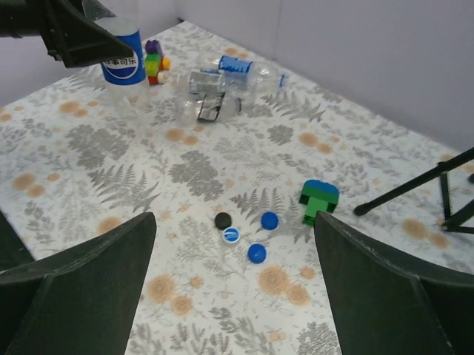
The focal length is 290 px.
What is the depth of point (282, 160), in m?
0.590
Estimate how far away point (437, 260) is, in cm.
46.5
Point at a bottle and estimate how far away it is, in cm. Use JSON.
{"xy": [264, 75], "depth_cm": 69.7}
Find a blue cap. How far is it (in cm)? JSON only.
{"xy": [257, 251], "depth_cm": 46.0}
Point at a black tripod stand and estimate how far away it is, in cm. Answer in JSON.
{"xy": [453, 221], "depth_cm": 46.6}
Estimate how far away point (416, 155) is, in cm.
59.8
